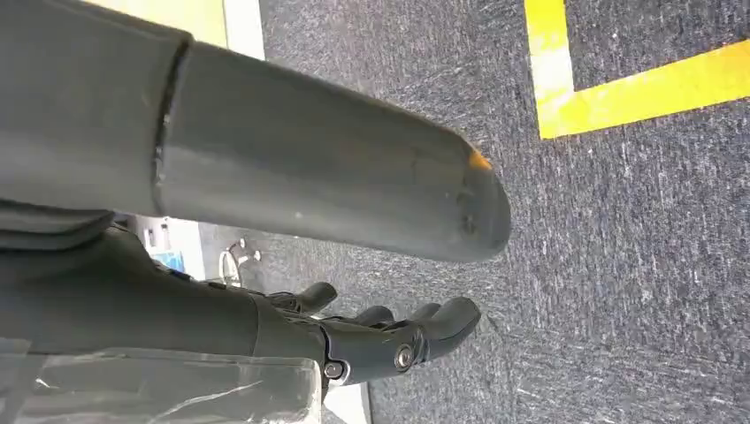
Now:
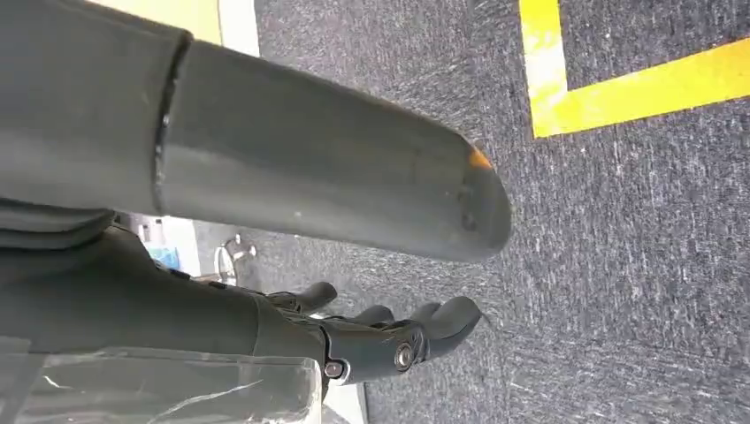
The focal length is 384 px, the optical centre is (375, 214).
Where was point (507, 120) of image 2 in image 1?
[512, 122]
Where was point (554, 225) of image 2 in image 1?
[561, 228]
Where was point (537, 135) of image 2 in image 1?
[543, 137]
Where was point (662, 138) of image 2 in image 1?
[672, 138]
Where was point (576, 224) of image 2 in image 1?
[583, 226]
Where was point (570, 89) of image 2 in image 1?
[576, 90]
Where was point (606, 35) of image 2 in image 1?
[613, 35]
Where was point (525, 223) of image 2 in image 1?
[532, 225]
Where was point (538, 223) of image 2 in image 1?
[545, 226]
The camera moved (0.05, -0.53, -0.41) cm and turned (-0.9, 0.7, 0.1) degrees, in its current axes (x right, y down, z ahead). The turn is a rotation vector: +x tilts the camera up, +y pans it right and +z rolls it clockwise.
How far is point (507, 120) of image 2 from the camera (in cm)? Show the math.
In image 1: (512, 122)
Lens distortion: small
Without the rotation = (512, 122) rotated by (0.9, -0.7, -0.1) degrees = (507, 116)
Disparity in y = 116 − 120 = -4 px, too small to triangulate
Depth by eye ≈ 58.9 cm
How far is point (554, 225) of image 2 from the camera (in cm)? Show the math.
In image 1: (561, 228)
Lens distortion: small
Without the rotation = (561, 228) rotated by (0.9, -0.7, -0.1) degrees = (555, 222)
Disparity in y = 222 − 225 = -3 px, too small to triangulate
Depth by eye ≈ 54.9 cm
